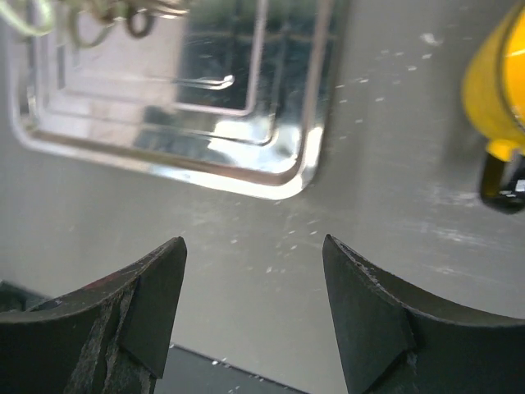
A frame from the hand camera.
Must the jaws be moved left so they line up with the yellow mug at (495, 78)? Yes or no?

no

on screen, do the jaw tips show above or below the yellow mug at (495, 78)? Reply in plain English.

The jaw tips appear below the yellow mug at (495, 78) in the 2D image.

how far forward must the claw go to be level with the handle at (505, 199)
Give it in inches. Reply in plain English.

About 1.0 inches along the axis.

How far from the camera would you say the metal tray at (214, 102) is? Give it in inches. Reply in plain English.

That's 11.1 inches.

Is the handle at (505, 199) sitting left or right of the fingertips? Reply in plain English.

Right, no doubt.

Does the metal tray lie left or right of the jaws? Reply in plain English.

I'd say left.

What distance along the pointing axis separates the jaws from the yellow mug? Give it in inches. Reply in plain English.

Estimated 2.3 inches.

